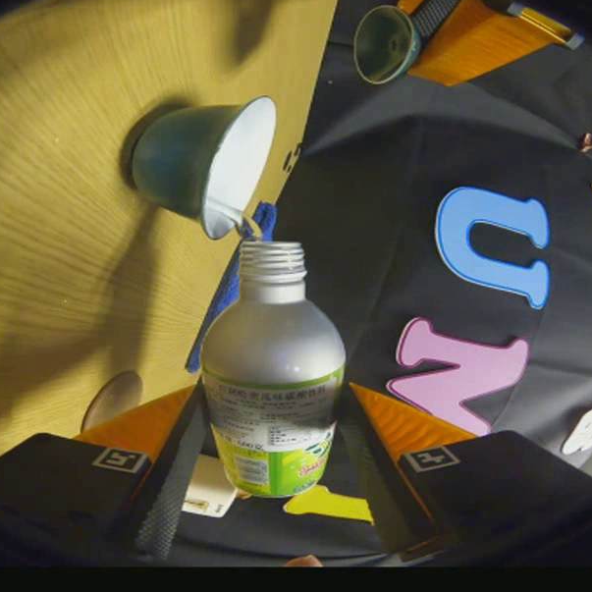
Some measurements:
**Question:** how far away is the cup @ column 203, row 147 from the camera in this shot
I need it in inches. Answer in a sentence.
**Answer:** The cup @ column 203, row 147 is at a depth of 3.9 inches.

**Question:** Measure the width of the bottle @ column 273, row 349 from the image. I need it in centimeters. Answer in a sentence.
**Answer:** The width across the bottle @ column 273, row 349 works out to 5.5 centimeters.

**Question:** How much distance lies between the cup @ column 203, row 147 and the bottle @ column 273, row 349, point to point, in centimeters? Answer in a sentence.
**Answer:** Going straight from the cup @ column 203, row 147 to the bottle @ column 273, row 349 covers 8.4 centimeters.

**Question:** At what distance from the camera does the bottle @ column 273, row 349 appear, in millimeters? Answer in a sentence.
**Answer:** In camera coordinates, the bottle @ column 273, row 349 has a depth of 114 millimeters.

